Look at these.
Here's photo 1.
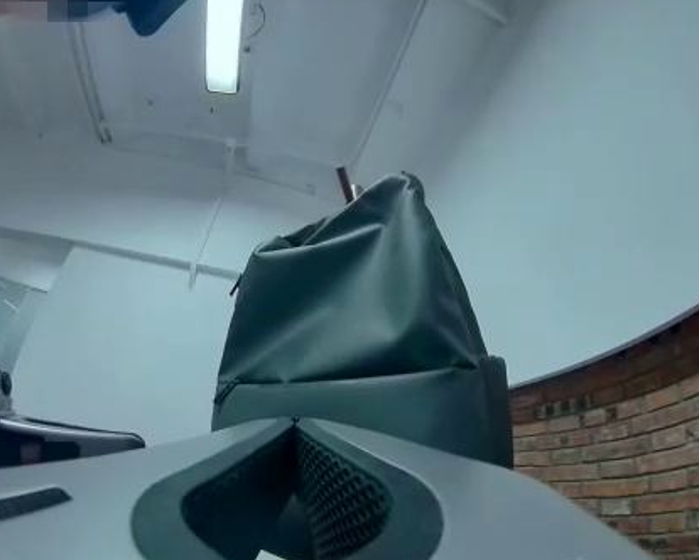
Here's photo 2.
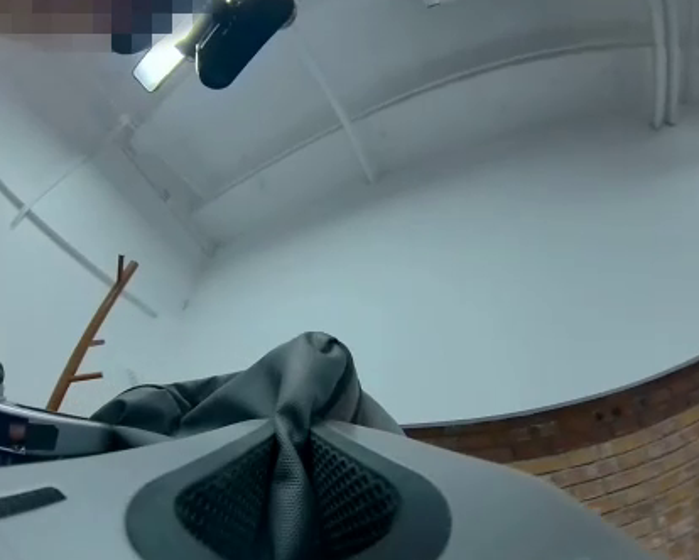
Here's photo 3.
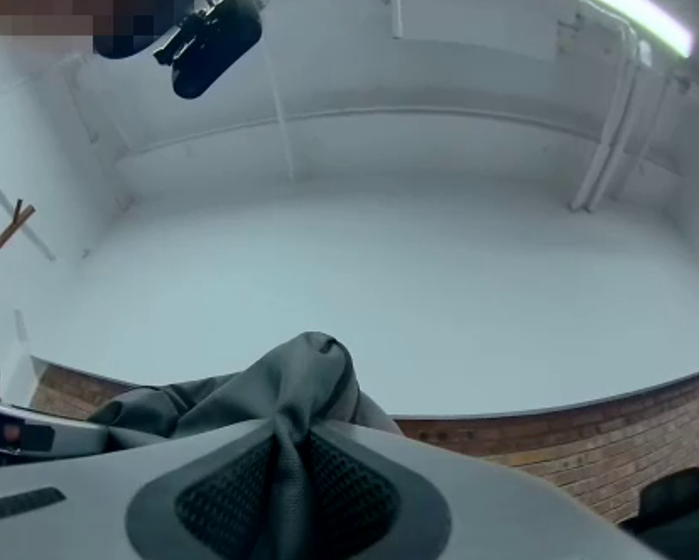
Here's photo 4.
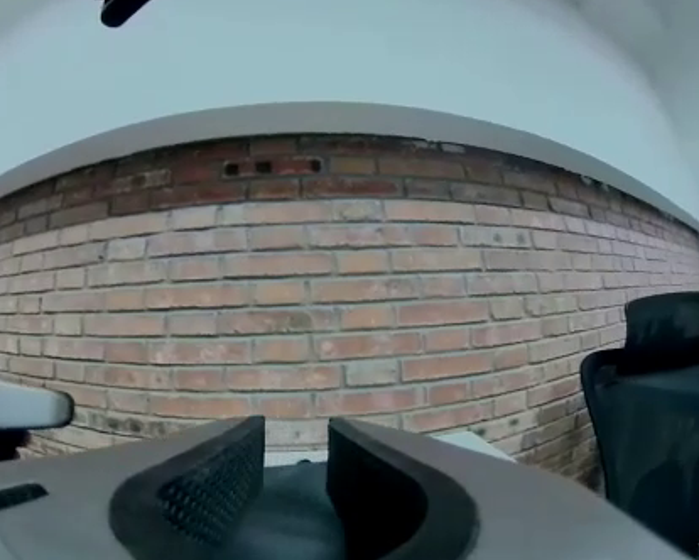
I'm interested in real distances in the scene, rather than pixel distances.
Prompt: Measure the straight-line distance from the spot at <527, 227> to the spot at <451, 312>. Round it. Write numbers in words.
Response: thirty-six centimetres

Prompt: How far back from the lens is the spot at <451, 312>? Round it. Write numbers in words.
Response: fifty-eight centimetres

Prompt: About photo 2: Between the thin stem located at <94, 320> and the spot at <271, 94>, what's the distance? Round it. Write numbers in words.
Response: one hundred eighty-two centimetres

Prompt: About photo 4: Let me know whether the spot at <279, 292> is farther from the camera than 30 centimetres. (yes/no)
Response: yes

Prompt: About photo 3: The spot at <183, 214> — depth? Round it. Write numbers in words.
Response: one hundred seventy-one centimetres

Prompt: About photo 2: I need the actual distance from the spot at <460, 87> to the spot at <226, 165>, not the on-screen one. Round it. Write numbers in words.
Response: one hundred eighty-six centimetres

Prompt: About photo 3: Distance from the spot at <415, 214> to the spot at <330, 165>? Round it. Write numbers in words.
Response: seventy-seven centimetres

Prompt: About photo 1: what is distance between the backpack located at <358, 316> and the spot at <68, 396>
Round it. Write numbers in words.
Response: one hundred seventy-five centimetres

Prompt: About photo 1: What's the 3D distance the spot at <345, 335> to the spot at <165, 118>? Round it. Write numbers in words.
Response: two hundred seventy-two centimetres

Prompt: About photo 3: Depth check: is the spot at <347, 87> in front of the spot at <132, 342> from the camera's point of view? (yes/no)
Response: no

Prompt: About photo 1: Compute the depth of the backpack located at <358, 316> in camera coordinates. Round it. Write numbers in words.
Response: twenty-two centimetres

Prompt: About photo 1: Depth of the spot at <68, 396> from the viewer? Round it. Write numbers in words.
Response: eighty centimetres

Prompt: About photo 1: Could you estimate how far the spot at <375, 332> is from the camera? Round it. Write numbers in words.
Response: twenty centimetres

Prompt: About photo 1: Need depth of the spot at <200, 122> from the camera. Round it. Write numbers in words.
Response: one hundred eighty-five centimetres

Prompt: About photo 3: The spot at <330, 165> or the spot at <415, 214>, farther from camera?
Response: the spot at <330, 165>

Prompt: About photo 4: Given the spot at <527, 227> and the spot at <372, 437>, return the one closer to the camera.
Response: the spot at <372, 437>

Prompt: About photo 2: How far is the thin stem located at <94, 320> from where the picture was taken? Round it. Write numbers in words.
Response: forty-nine centimetres

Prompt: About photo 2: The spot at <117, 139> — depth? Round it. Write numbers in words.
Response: one hundred fifty-two centimetres

